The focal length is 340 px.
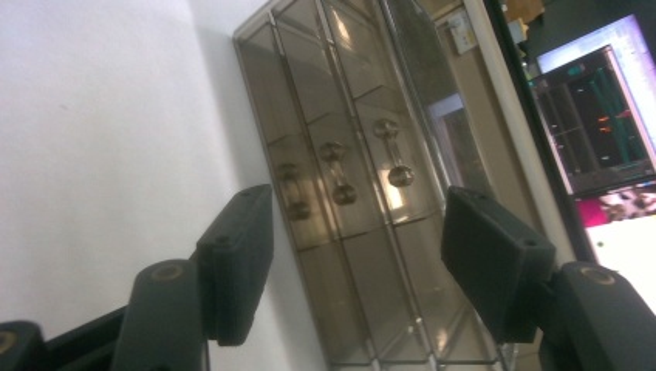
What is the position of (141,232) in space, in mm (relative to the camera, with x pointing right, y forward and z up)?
(-81, 146, -20)

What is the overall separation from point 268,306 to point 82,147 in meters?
0.12

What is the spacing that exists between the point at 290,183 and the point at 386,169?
6.5 centimetres

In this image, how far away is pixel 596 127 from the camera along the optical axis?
157.3 cm

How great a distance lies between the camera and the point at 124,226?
14.1 centimetres

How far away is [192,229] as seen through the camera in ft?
0.54

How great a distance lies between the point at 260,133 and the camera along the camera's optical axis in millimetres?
221

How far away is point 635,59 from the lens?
2.65 m

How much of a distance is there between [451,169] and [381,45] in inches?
2.88

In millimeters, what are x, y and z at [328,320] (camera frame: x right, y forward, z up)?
(1, 206, -82)

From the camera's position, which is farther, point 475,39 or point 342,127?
point 475,39

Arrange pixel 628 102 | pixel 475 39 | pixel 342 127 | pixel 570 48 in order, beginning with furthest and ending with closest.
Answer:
pixel 570 48 > pixel 628 102 > pixel 475 39 > pixel 342 127

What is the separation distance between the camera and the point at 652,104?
2646mm

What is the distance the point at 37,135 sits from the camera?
4.94 inches

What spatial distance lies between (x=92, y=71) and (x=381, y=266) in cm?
16.8

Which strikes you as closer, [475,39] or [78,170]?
[78,170]

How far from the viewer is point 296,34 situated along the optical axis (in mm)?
201

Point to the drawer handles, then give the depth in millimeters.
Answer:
[341,173], 191 millimeters
